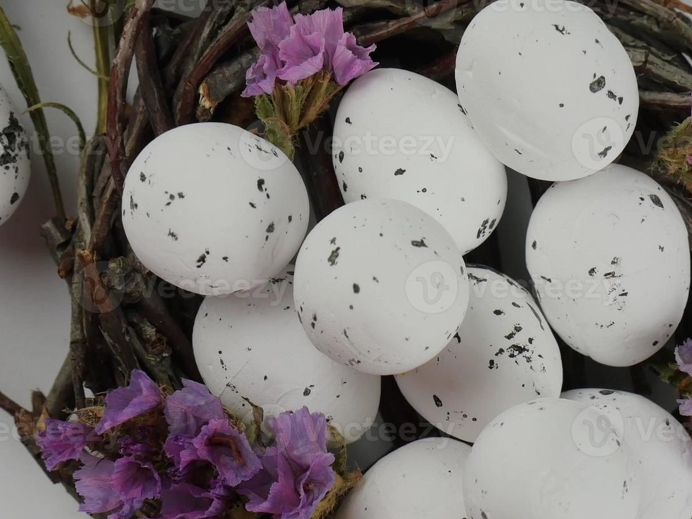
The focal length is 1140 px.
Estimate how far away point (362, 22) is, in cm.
20.8
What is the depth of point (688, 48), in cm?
20.6
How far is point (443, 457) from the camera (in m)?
0.203
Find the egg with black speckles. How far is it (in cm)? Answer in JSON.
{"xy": [610, 265], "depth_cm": 19.5}
